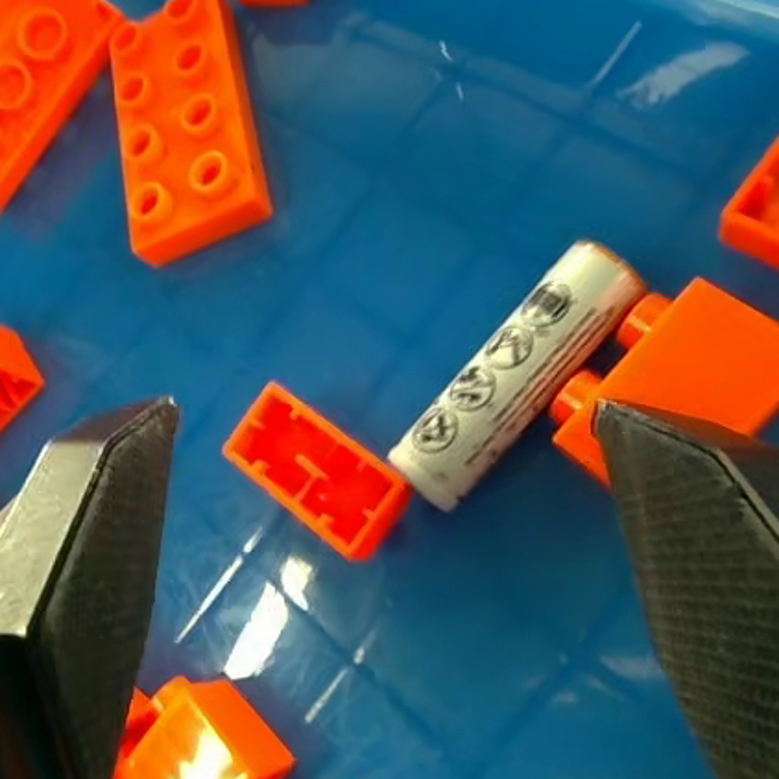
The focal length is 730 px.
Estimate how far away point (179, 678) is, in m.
0.13
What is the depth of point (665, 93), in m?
0.13
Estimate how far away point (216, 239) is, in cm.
16.3
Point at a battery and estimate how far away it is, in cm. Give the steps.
Location: (514, 375)
Edge pixels: (414, 488), (617, 259)
Span in the image = √((617 − 414)² + (488 − 259)²) = 306 px
Physical span ≈ 5.0 cm
Distance from the camera = focal length × physical span / span in the image = 730 × 5.0 / 306 = 11.9 cm
